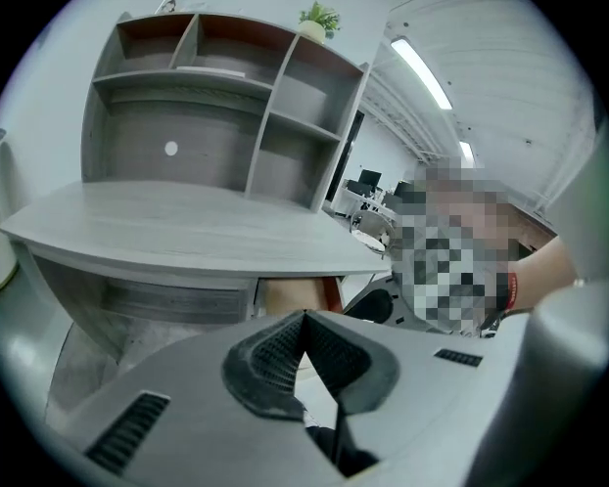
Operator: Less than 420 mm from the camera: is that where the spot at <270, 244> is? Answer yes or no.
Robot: yes
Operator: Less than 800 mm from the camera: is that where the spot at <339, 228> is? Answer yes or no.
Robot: yes
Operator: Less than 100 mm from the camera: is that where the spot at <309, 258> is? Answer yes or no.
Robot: no
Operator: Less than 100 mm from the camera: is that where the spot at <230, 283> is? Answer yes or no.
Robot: no
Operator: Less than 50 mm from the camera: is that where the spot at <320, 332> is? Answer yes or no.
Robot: no
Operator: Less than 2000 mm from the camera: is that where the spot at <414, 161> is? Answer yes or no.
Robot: no
